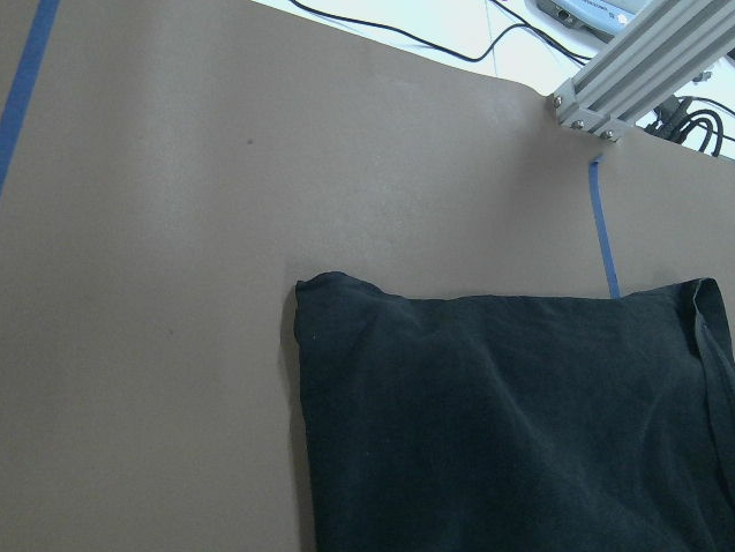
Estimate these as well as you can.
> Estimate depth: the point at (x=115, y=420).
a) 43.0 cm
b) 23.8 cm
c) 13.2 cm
b)
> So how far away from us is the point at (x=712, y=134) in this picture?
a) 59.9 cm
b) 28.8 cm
a)
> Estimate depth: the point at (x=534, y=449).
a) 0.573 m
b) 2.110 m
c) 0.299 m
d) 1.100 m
c)
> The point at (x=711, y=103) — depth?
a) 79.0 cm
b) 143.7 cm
a)
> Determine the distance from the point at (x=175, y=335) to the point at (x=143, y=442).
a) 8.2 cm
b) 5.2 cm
b)
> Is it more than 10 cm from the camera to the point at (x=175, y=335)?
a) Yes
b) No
a)
